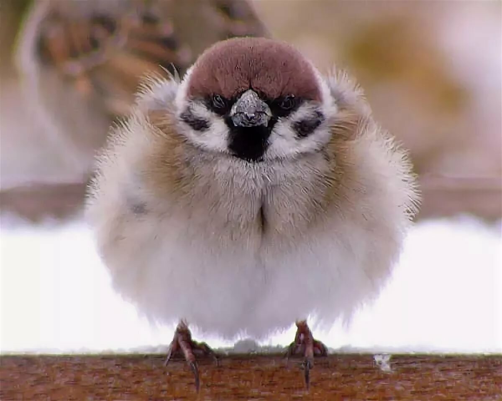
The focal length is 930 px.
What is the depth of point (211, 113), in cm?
18.8
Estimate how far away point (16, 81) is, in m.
0.264
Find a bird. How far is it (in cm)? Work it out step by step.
Location: (250, 197)
Endpoints: (94, 230), (411, 165)
Size in the image = sqrt((411 - 94)^2 + (230 - 165)^2) = 324 px
Actual size ≈ 6.8 cm
Depth = focal length * actual size / size in the image = 930 * 6.8 / 324 = 19.5 cm
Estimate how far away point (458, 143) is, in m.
0.255
